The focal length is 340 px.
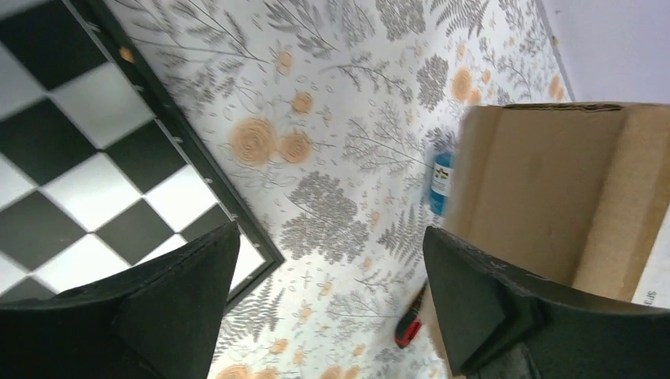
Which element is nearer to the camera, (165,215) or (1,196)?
(1,196)

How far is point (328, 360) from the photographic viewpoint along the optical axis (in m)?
0.420

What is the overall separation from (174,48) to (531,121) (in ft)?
0.735

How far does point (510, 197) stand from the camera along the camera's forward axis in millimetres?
195

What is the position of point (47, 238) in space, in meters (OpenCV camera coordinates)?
(-0.165, 0.026, 0.192)

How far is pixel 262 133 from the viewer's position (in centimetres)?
27.9

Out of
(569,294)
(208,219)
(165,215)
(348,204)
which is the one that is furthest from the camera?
(348,204)

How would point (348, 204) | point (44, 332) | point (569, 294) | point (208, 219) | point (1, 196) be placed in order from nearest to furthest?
1. point (44, 332)
2. point (569, 294)
3. point (1, 196)
4. point (208, 219)
5. point (348, 204)

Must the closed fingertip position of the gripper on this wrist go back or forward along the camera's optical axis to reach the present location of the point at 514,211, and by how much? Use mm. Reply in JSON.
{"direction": "forward", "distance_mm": 45}

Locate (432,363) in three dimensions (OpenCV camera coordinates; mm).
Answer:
(174, 309, 612)

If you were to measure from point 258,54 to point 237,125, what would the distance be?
2.20 inches

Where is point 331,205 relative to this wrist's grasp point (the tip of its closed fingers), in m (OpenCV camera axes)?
(-0.003, -0.006, 0.200)

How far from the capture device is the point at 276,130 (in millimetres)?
286

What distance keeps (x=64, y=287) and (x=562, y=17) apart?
699 millimetres

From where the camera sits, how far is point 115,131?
19.8 cm

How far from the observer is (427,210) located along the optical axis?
0.463m

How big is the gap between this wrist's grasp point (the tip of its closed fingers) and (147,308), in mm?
83

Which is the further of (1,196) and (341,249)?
(341,249)

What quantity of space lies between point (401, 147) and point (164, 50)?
257mm

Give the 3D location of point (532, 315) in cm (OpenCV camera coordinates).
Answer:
(4.1, 2.5, 7.0)

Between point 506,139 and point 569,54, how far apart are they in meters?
0.552

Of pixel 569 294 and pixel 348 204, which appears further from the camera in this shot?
pixel 348 204

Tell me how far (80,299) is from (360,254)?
0.344 m

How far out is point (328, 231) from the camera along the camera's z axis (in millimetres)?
357

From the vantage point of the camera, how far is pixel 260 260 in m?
0.289

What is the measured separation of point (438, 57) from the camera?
1.271ft

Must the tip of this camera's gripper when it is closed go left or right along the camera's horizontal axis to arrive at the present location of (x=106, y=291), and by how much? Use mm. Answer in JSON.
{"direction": "left", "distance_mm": 49}
